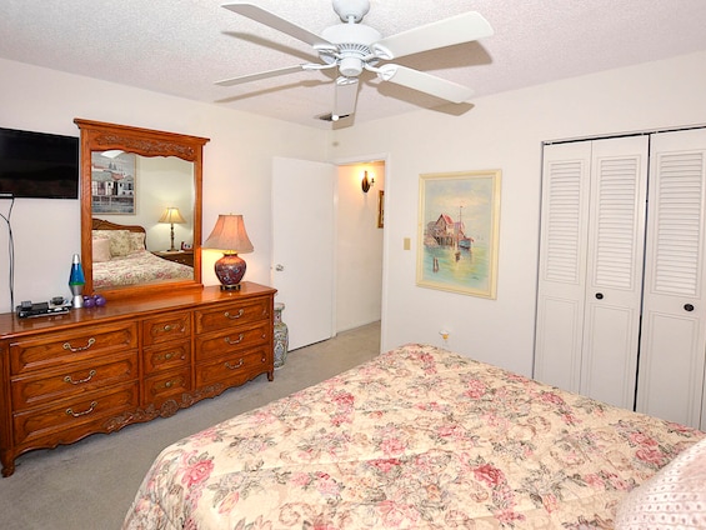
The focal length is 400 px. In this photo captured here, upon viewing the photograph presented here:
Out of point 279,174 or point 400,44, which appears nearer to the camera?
point 400,44

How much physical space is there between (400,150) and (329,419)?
290 centimetres

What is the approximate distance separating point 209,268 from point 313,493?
290cm

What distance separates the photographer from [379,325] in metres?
5.37

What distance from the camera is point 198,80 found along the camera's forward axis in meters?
2.95

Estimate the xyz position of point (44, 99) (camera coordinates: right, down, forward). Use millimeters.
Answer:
(-2101, -1127, 2757)

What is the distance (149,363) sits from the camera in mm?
2765

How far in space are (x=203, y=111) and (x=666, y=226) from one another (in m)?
3.64

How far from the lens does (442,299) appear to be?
12.0ft

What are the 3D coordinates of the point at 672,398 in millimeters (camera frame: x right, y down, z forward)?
(2049, 852, 2533)

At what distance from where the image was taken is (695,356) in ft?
8.02

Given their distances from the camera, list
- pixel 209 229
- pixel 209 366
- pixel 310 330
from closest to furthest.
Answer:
pixel 209 366, pixel 209 229, pixel 310 330

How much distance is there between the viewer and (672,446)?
1457mm

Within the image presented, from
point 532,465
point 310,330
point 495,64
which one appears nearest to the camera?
point 532,465

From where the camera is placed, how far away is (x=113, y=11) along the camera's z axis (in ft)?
6.50

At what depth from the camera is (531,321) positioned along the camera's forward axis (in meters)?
3.11

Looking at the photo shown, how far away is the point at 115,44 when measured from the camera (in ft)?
7.73

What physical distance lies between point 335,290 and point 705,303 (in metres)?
3.32

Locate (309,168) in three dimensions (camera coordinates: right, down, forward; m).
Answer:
(-0.47, -1.04, 4.29)

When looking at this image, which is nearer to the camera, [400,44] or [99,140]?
[400,44]

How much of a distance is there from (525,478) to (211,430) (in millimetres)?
1129

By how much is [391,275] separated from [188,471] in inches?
116
